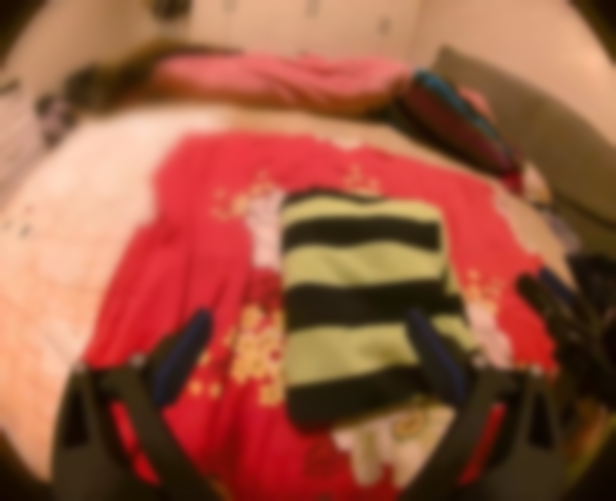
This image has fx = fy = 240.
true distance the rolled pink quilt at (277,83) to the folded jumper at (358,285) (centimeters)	69.2
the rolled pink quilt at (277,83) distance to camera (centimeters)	61.2
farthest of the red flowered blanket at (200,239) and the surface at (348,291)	red flowered blanket at (200,239)
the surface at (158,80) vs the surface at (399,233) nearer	surface at (399,233)
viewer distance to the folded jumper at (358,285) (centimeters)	20.6
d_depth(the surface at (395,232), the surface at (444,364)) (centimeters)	16.7
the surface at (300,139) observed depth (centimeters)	47.1
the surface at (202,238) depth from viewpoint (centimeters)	27.6
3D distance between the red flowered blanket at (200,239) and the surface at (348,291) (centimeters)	18.9
